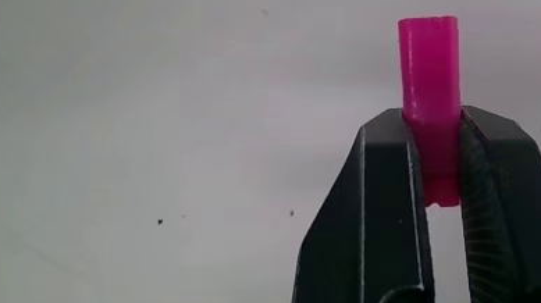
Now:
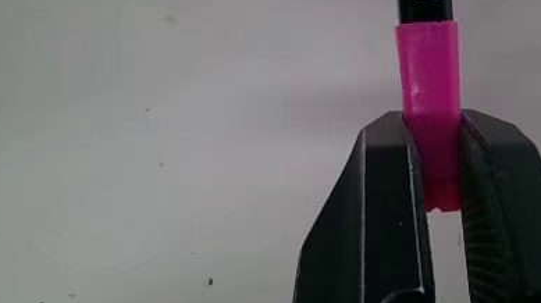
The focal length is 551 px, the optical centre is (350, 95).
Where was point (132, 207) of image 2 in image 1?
[206, 154]
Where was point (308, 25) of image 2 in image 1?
[350, 21]
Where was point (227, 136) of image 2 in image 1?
[284, 103]
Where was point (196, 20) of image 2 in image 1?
[261, 14]
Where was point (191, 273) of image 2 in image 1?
[252, 207]
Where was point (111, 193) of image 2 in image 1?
[190, 142]
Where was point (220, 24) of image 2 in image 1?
[280, 18]
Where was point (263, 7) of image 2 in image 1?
[314, 7]
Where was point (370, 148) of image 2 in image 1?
on the gripper
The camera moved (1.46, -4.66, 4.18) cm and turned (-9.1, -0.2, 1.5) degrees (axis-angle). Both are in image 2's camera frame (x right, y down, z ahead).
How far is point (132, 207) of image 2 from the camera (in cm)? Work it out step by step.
In image 1: (206, 154)
Lens distortion: small
Without the rotation = (206, 154) rotated by (9.1, 0.2, -1.5) degrees = (209, 70)
Parallax in y = 70 - 207 = -137 px
Pixels from centre = 70 - 95 = -25 px
Depth = (focal length * move down - pixels from centre * move ahead) / parallax = (551 * (-4.66) - (-25) * 4.18) / (-137) = (-2567.66 - (-104.5)) / (-137) = -2463.16 / (-137) = 18.0 cm
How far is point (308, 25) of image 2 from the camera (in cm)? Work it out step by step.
In image 1: (350, 21)
Lens distortion: small
Without the rotation = (350, 21) rotated by (9.1, 0.2, -1.5) degrees = (349, -71)
Parallax in y = -71 - 25 = -96 px
Pixels from centre = -71 - 95 = -166 px
Depth = (focal length * move down - pixels from centre * move ahead) / parallax = (551 * (-4.66) - (-166) * 4.18) / (-96) = (-2567.66 - (-693.88)) / (-96) = -1873.78 / (-96) = 19.5 cm
